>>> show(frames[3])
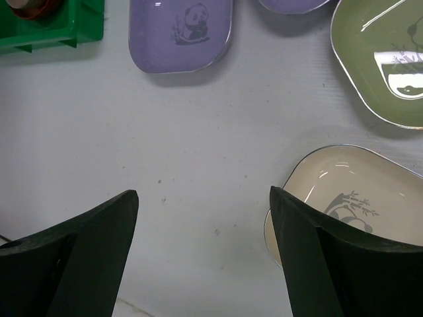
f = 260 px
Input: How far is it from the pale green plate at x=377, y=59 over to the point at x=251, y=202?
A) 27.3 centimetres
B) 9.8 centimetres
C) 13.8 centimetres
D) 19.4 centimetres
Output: D
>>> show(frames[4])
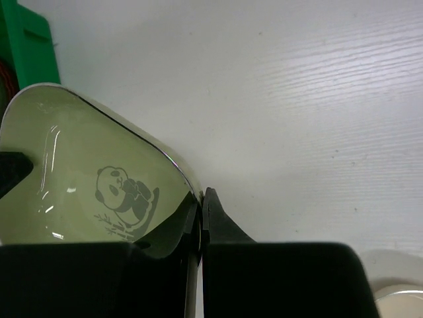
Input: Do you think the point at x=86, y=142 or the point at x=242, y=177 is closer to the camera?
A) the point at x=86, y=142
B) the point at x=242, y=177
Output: A
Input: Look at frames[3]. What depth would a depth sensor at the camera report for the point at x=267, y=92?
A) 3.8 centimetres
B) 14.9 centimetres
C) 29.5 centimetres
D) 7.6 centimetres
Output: C
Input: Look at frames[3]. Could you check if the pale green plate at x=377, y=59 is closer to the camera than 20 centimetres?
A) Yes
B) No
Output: B
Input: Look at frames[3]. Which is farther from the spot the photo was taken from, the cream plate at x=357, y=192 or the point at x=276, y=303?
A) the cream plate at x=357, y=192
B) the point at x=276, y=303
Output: B
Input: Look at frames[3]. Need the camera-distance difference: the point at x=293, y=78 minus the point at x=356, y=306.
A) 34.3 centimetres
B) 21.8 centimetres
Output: B
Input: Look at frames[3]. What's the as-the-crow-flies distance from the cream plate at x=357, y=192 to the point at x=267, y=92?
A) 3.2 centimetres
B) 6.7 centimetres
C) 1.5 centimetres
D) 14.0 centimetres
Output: D
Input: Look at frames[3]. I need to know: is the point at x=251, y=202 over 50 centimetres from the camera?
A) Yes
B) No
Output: B
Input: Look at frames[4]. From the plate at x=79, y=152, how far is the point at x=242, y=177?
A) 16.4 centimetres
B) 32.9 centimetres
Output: A
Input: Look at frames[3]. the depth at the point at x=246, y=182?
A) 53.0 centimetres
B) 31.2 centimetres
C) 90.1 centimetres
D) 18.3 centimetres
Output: B
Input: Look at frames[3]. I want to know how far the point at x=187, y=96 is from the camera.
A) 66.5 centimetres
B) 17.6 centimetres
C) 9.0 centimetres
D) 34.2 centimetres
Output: D
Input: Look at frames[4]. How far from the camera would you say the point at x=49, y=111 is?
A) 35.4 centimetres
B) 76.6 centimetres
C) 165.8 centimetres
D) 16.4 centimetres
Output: D
